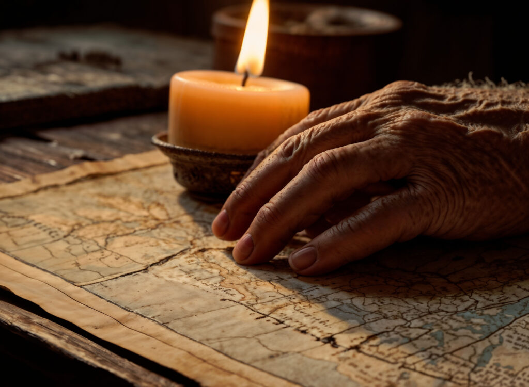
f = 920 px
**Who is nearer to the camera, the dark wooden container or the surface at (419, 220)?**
The surface at (419, 220).

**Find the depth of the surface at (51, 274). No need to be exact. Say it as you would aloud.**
Thirty-eight centimetres.

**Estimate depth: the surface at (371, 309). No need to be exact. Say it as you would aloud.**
Thirty-six centimetres.

